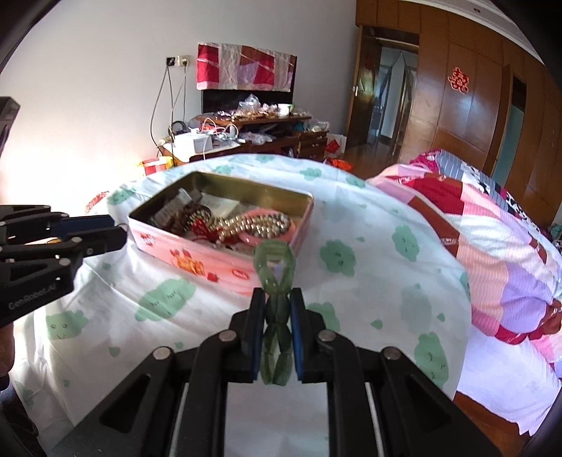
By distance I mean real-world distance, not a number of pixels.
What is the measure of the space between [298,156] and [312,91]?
0.937 metres

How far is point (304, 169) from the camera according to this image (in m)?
0.446

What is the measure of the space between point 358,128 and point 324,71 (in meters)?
1.388

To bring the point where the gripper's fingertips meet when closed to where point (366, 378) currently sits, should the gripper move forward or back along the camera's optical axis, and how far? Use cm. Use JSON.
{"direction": "back", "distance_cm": 6.7}

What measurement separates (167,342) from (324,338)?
0.148 m

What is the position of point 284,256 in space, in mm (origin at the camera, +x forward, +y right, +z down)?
(135, 6, 10)

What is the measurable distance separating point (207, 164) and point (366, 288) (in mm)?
395

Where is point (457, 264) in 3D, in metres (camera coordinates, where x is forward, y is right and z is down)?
(0.234, 0.274, 0.037)

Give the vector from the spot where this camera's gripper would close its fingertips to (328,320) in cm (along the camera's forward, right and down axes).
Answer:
(5.7, 5.0, 3.9)

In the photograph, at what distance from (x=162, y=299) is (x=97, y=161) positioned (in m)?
1.455

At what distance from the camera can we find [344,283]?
0.729 feet

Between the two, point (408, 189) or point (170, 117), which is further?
point (170, 117)

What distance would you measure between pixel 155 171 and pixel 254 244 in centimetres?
125.7

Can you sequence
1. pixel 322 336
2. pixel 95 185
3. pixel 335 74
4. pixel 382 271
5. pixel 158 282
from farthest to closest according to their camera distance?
pixel 335 74 > pixel 95 185 > pixel 382 271 > pixel 158 282 > pixel 322 336

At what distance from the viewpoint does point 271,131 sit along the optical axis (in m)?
1.640

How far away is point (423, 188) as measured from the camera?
2.076 feet

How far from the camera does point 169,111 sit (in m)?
1.180

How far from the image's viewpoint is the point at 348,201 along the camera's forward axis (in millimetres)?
359

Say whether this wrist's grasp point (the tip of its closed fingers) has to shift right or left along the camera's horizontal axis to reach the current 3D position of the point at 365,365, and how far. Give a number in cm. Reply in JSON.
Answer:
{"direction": "right", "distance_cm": 3.2}

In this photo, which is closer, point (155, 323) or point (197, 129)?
point (155, 323)

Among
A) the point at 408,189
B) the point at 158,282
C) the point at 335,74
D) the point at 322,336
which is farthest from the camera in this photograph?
the point at 335,74

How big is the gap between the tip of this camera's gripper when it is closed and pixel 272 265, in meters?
0.021

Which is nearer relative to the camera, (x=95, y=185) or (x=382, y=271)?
(x=382, y=271)

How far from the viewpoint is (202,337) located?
16.6cm

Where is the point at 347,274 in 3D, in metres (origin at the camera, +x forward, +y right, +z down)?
(0.233, 0.083, 0.039)

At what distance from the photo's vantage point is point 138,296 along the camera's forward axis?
187 millimetres

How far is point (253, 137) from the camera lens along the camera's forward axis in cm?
136.2
